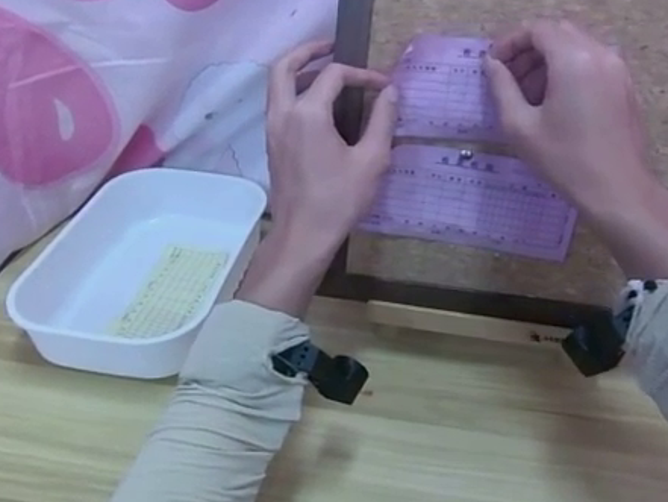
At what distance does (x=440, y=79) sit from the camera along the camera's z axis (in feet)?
1.636

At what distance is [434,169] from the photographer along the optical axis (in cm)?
53.0

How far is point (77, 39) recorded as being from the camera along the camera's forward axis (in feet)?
1.986

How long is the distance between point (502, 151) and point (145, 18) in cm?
33.5

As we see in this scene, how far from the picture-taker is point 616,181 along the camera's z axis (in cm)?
40.7

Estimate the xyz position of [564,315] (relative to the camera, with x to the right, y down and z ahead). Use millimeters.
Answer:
(184, 56, 565)

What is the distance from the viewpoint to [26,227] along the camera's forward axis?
0.691 m

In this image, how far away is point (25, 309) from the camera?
0.571 meters

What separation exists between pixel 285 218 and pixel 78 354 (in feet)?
0.760

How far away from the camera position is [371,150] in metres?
0.470

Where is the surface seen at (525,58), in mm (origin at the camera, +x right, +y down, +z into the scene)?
(135, -149, 477)

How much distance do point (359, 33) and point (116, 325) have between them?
1.111ft

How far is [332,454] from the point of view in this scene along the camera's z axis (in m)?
0.531

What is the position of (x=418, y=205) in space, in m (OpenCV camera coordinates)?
(0.066, -0.039, 0.543)

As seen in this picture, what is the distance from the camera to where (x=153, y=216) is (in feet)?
2.293
